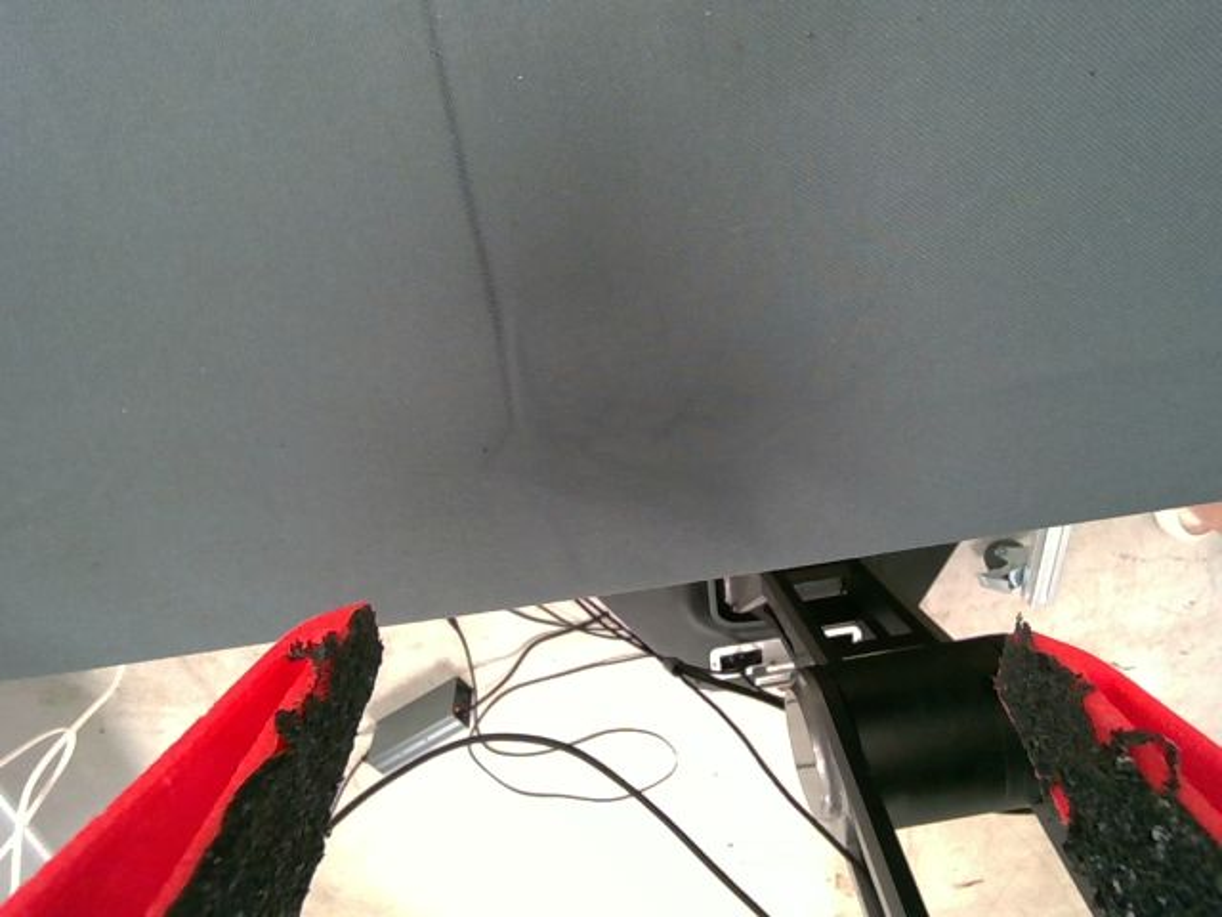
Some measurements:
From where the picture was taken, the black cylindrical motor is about 20in away.
